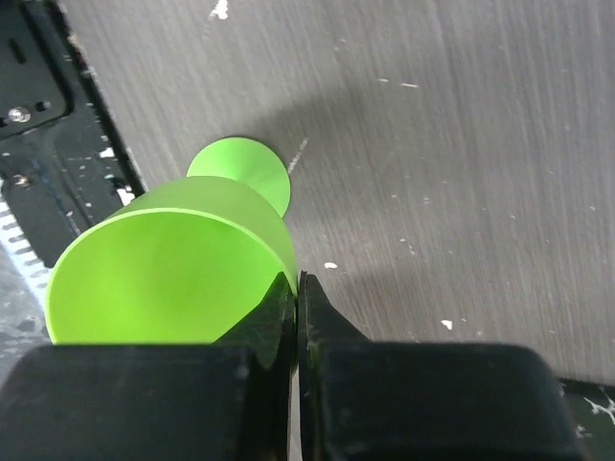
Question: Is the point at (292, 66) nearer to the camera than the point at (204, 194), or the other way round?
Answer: the point at (204, 194)

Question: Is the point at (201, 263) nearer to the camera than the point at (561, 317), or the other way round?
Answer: the point at (201, 263)

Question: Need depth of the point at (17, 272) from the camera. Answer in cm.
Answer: 31.5 centimetres

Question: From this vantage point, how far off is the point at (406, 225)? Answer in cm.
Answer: 27.9 centimetres

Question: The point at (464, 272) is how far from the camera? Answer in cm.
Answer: 28.8 centimetres

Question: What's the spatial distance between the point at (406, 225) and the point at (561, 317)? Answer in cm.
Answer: 14.6 centimetres

